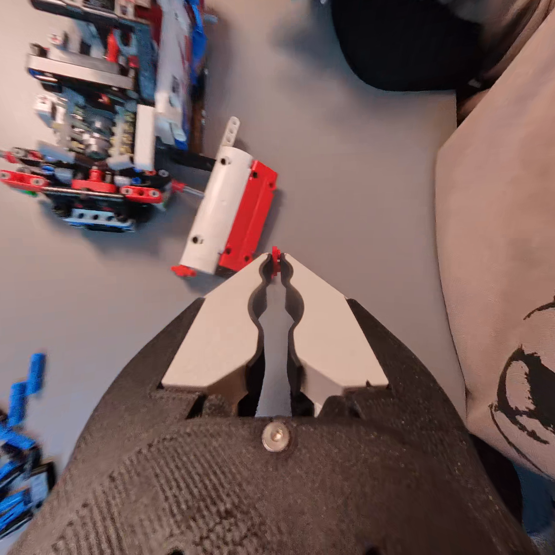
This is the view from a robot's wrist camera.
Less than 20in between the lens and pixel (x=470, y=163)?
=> yes
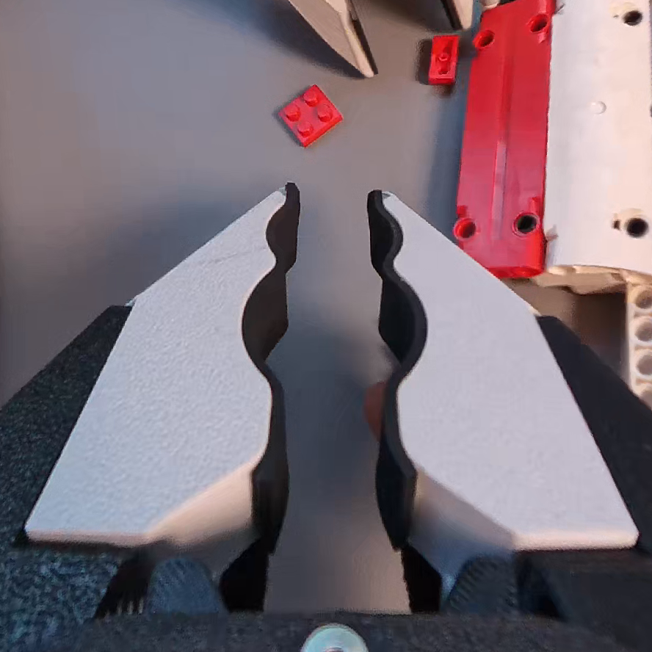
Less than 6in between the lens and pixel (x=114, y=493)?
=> yes
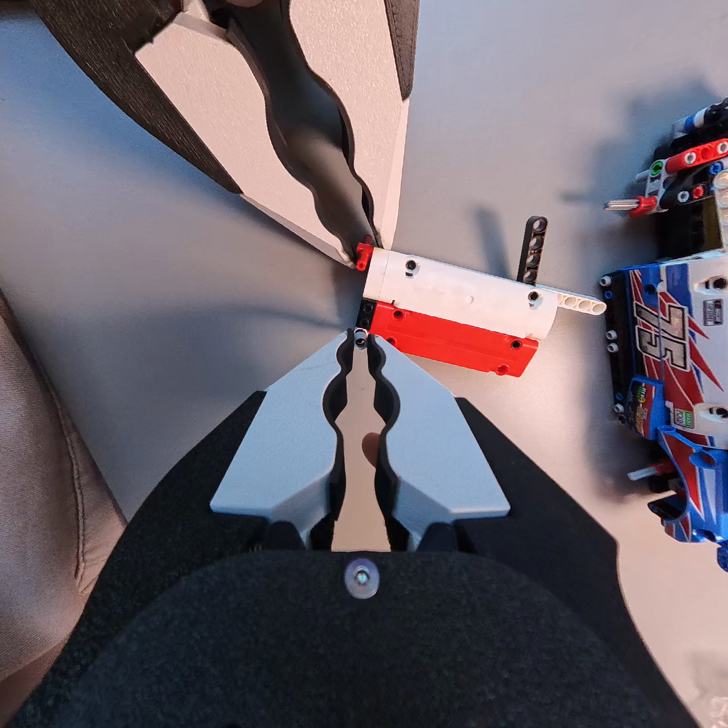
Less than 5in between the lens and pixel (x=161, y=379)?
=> no
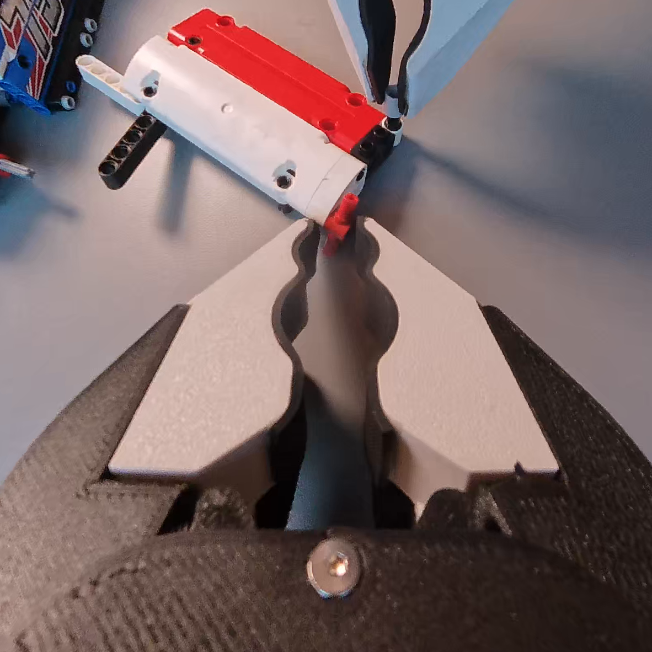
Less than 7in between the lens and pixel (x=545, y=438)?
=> yes
